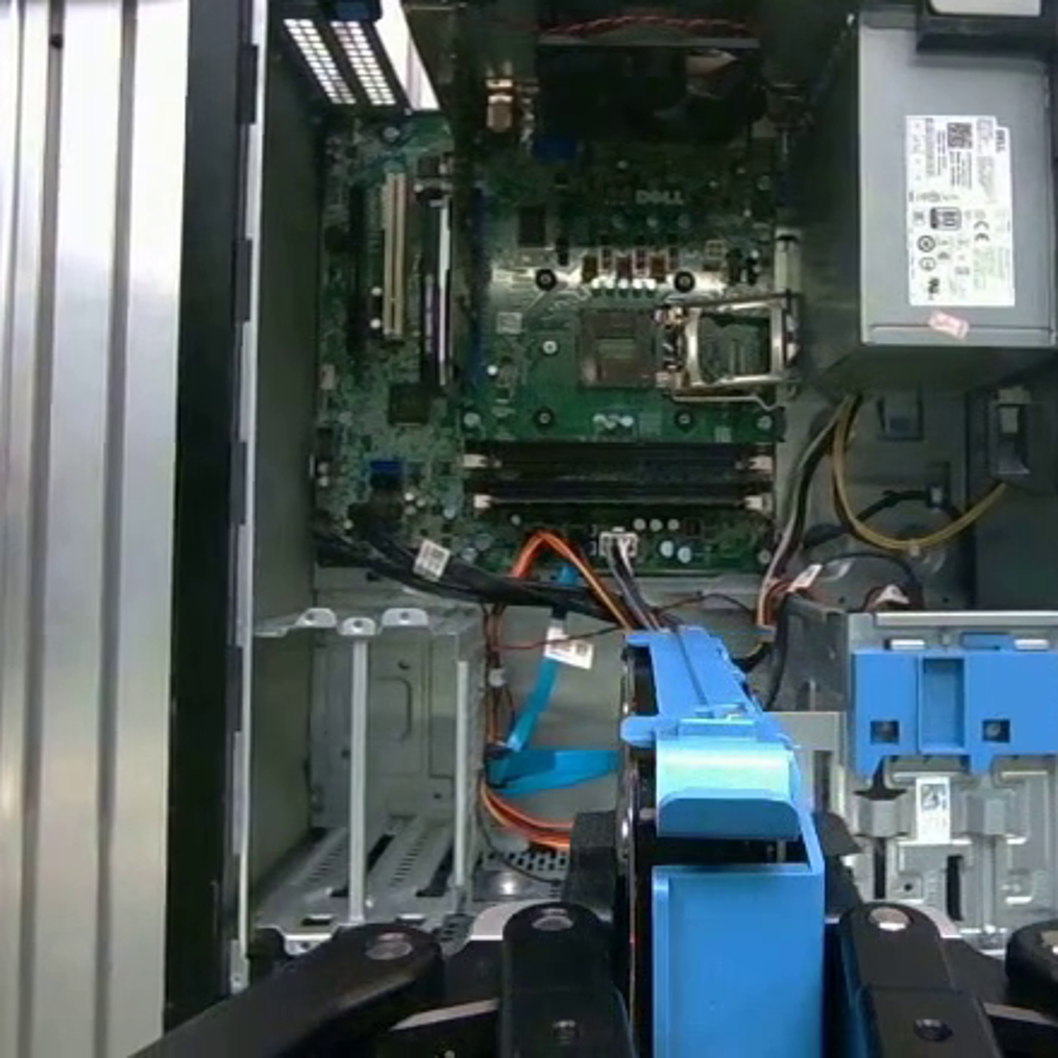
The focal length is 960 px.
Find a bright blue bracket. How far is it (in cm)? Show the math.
Pixel: (979, 703)
Edge pixels: (956, 648), (961, 756)
Size in the image = sqrt((961 - 956)^2 + (756 - 648)^2) = 108 px
Physical size: about 4.1 cm
Depth = focal length * physical size / size in the image = 960 * 4.1 / 108 = 36.4 cm
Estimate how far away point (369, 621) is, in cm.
36.0
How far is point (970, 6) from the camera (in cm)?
37.0
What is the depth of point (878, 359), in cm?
40.4
